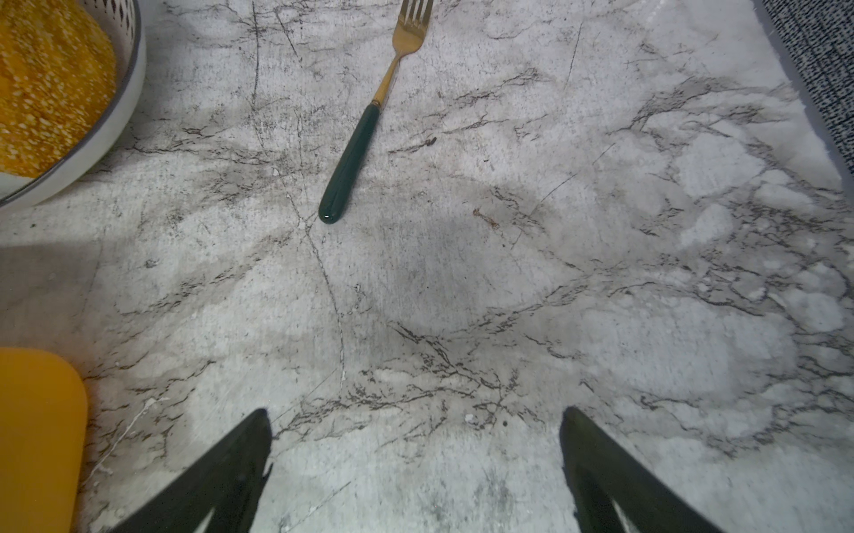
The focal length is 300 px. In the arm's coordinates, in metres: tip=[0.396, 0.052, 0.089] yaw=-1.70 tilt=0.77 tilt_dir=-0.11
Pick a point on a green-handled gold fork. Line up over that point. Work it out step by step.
Green-handled gold fork: at (407, 39)
Where the gripper would land: (420, 399)
Offset right in the picture: about -0.011 m
Offset up in the picture: about 0.242 m
Picture right, in the arm's axes = (cos(yaw), sin(yaw)) = (cos(-1.70), sin(-1.70)) = (-0.129, -0.992)
Picture up, in the arm's axes = (-sin(yaw), cos(yaw)) = (0.992, -0.129)
Move = offset right * picture right + offset up * picture up = -0.011 * (-0.129, -0.992) + 0.242 * (0.992, -0.129) = (0.241, -0.020) m
Target = tip + move = (0.396, 0.052) + (0.241, -0.020) = (0.637, 0.032) m
Distance to move = sqrt(0.241^2 + (-0.020)^2) = 0.242 m
Already lined up (within 0.02 m)? 0.242 >= 0.02, so no
